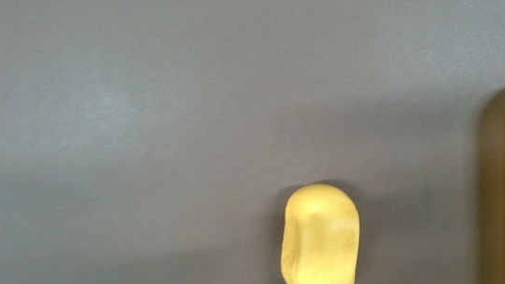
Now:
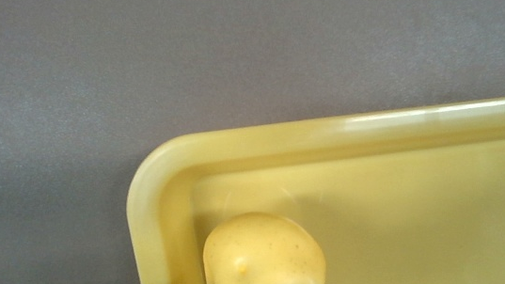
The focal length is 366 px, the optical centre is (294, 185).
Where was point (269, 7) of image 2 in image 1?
out of view
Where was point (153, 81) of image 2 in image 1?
out of view
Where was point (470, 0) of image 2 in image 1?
out of view
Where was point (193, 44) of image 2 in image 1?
out of view
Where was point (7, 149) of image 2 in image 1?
[413, 88]
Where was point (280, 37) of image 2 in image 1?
out of view
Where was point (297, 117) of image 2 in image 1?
out of view
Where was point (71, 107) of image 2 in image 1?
[458, 59]
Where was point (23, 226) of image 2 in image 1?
[414, 140]
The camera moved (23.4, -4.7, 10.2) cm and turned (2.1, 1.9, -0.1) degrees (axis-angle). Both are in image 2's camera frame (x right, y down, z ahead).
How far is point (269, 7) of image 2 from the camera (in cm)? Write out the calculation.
Match in image 1: out of view, so can't triangulate
Depth ≈ 18.6 cm
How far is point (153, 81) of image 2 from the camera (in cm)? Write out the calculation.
Match in image 1: out of view, so can't triangulate
Depth ≈ 18.8 cm
